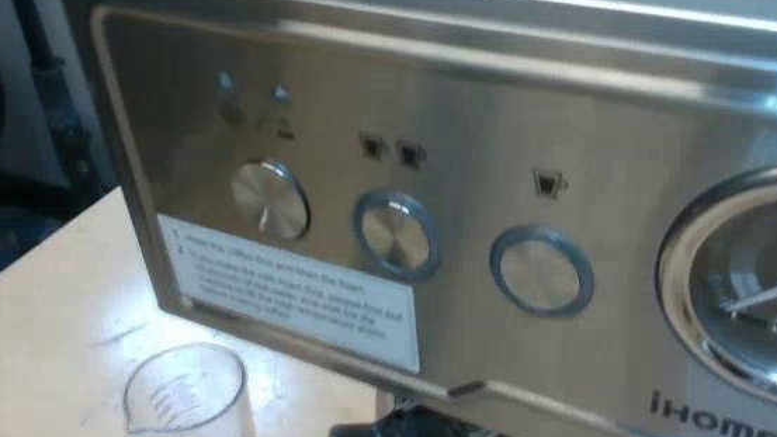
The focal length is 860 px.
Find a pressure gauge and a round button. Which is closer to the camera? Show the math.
Pressure gauge: at (741, 255), depth ≈ 13.9 cm
Round button: at (269, 196), depth ≈ 18.1 cm
Comparison: 13.9 < 18.1
Closer: pressure gauge
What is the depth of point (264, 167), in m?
0.177
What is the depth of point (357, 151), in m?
0.162
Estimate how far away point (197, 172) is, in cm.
18.8
